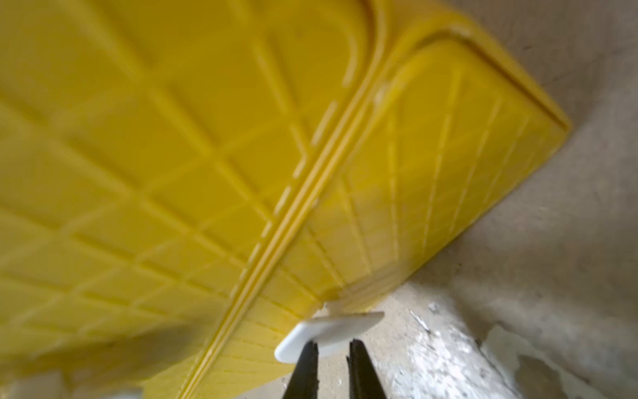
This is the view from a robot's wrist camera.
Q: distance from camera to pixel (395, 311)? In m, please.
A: Somewhere near 0.124 m.
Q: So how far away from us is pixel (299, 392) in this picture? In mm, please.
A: It's 70 mm away.
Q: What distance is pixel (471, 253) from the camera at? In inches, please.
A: 3.8 in, roughly.
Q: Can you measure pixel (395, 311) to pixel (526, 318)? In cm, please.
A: Approximately 5.3 cm.
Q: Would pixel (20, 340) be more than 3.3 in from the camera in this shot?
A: No.
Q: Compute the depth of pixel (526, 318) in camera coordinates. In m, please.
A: It's roughly 0.083 m from the lens.
